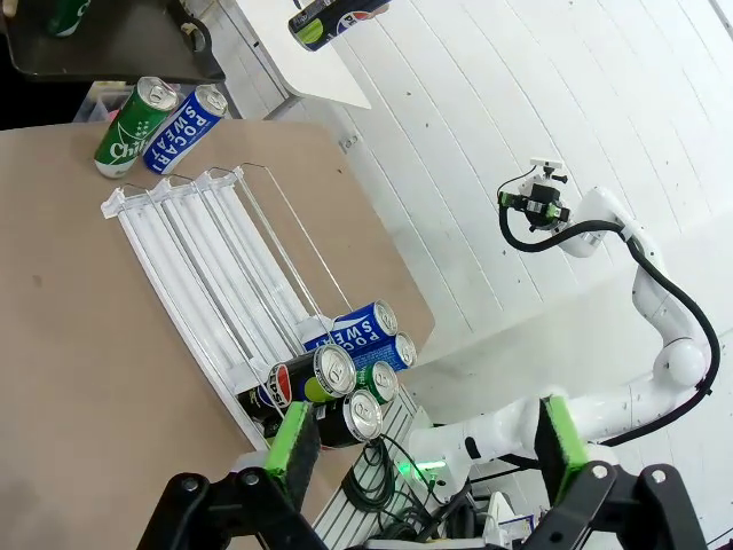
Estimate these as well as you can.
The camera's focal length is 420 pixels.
Operator: Which is farther out, the spot at pixel (576,309) or the spot at pixel (678,342)?
Robot: the spot at pixel (576,309)
Operator: What's the distance to the spot at pixel (452,378) from the camera position in inches?
Robot: 80.3 in
Operator: Identify whichever of the spot at pixel (653,110) and the spot at pixel (415,490) lies farther from the camera.
Robot: the spot at pixel (653,110)
